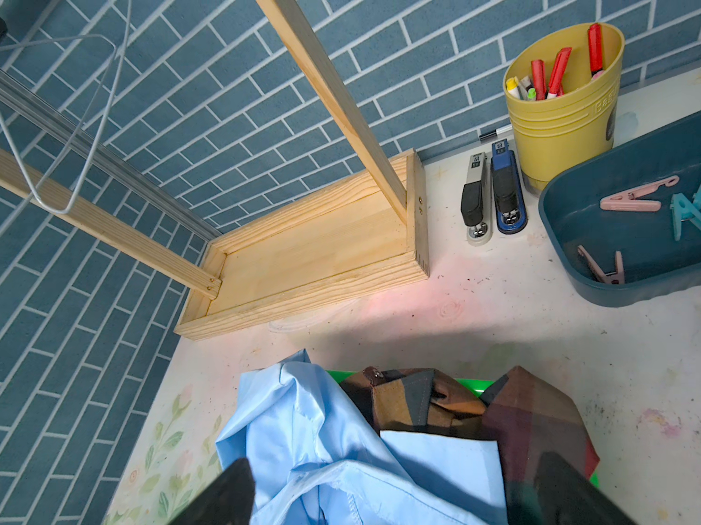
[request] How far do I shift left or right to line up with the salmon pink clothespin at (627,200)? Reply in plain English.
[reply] Measured left/right from the fingertips, the salmon pink clothespin at (627,200) sits 28.9 centimeters to the right.
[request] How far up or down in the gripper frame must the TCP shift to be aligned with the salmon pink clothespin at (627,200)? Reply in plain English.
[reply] In the gripper's frame, the salmon pink clothespin at (627,200) sits relative to its pointing line, up or down, at 0.7 centimeters up.
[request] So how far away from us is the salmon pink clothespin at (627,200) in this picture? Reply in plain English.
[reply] The photo places the salmon pink clothespin at (627,200) at a depth of 38.4 centimeters.
